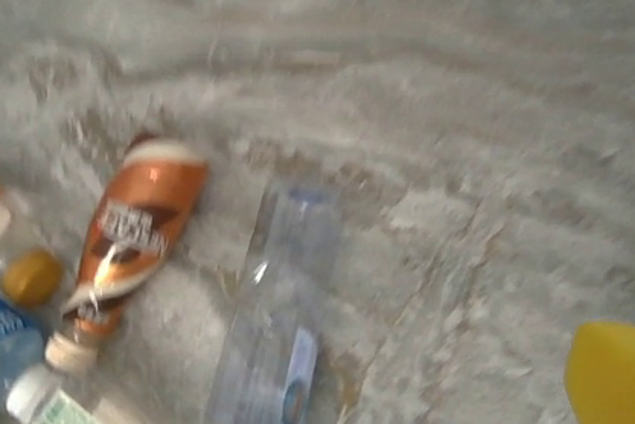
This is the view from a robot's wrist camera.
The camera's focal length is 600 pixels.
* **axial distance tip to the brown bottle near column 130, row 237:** 24.8 cm
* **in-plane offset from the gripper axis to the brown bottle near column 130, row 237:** 8.9 cm left, 15.3 cm down
